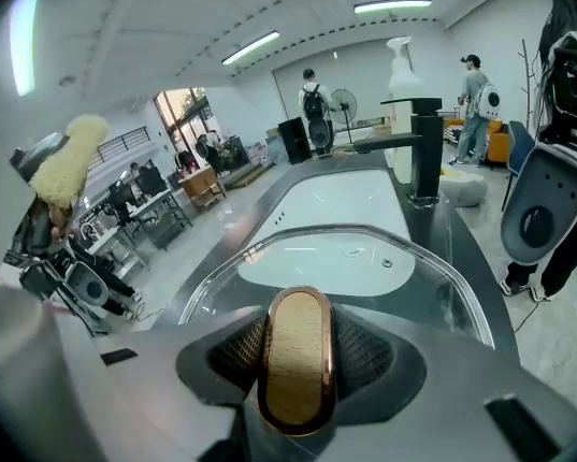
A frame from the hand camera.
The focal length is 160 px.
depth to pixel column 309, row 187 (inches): 19.7
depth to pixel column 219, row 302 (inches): 8.9
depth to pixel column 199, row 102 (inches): 157.8
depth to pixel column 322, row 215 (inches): 13.9
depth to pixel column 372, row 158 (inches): 20.2
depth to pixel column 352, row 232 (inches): 8.5
